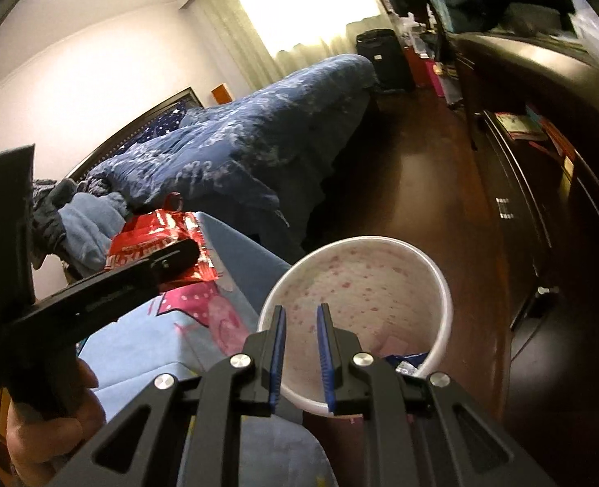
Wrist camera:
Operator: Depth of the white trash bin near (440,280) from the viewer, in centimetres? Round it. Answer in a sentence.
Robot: From where the picture was taken, the white trash bin near (440,280) is about 22 cm away.
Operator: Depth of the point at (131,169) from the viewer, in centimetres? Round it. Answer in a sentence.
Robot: From where the picture was taken, the point at (131,169) is about 82 cm away.
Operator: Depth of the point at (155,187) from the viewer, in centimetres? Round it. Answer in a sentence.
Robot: From where the picture was taken, the point at (155,187) is about 75 cm away.
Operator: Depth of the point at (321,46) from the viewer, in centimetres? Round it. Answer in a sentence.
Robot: From where the picture was taken, the point at (321,46) is about 224 cm away.
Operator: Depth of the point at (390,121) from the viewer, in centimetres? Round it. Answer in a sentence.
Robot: From where the picture was taken, the point at (390,121) is about 167 cm away.
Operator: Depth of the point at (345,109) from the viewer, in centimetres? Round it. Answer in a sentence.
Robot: From where the picture was taken, the point at (345,109) is about 122 cm away.
